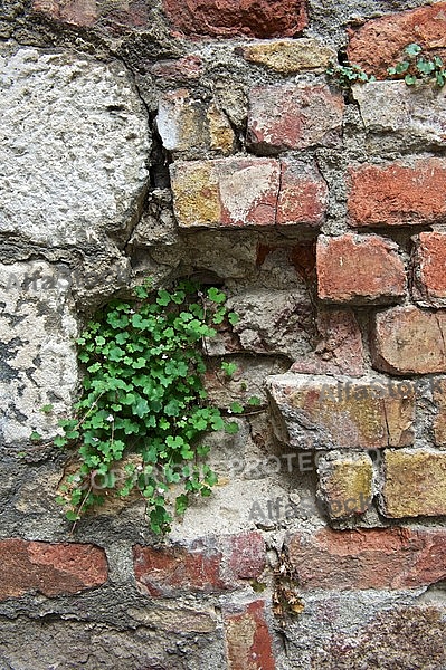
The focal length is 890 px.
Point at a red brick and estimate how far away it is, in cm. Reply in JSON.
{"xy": [341, 412], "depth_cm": 144.4}
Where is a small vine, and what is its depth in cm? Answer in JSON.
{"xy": [146, 402], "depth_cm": 146.1}
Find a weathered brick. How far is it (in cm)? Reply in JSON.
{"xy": [247, 193], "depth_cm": 142.4}
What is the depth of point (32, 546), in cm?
146.3
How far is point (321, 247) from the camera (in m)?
1.44
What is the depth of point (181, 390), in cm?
150.7
